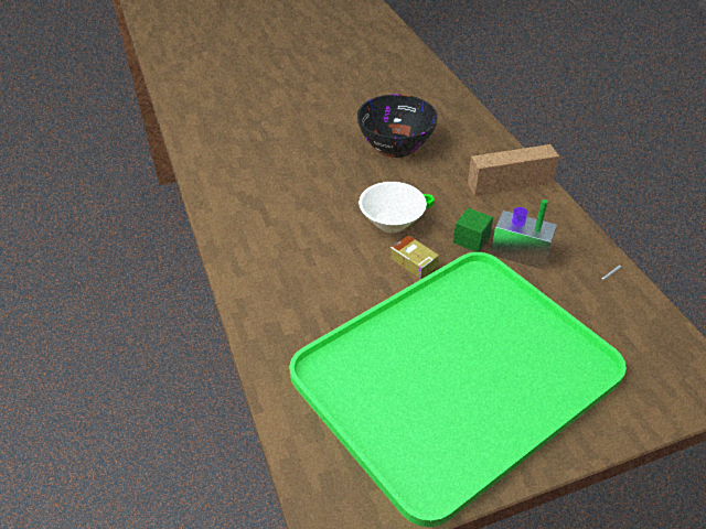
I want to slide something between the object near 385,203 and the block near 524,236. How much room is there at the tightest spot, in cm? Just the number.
9.9
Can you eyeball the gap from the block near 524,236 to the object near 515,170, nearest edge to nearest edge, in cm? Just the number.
9.3
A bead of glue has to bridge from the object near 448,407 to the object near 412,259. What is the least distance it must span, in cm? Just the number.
1.1
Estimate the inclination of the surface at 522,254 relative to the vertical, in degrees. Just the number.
0
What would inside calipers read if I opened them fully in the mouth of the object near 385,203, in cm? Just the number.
8.4
